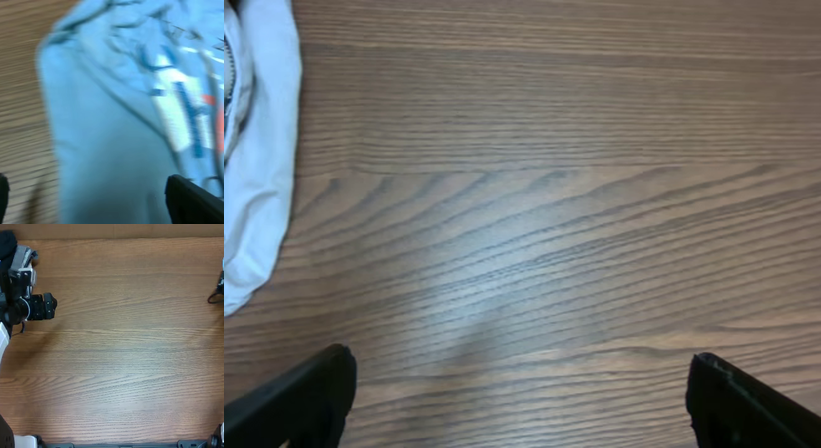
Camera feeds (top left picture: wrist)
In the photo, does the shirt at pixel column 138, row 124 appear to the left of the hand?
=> no
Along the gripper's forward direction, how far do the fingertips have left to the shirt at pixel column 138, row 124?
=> The approach-axis offset between the TCP and the shirt at pixel column 138, row 124 is 0.066 meters.
